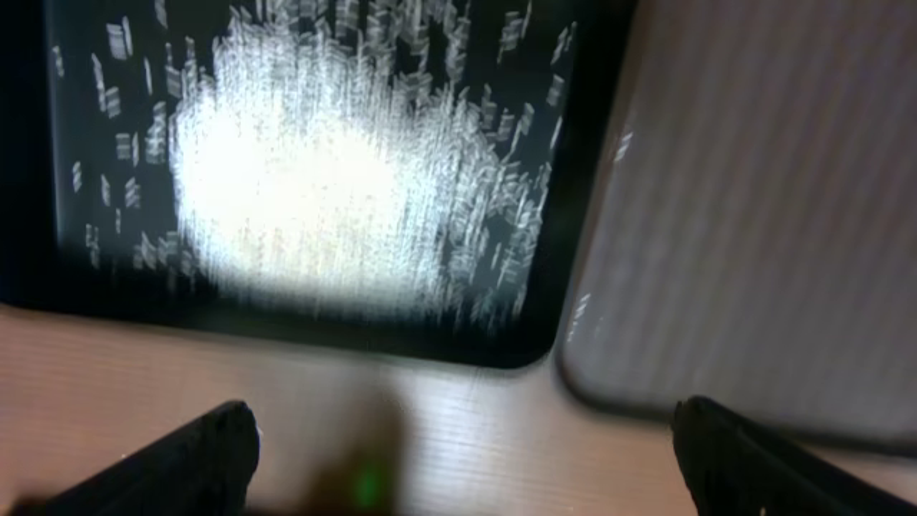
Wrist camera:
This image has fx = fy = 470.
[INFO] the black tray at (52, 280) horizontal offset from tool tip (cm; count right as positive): -20.7
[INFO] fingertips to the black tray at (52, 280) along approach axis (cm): 13.4
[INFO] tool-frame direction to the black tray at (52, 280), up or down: down
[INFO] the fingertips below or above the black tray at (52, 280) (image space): below
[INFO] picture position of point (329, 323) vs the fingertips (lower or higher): higher
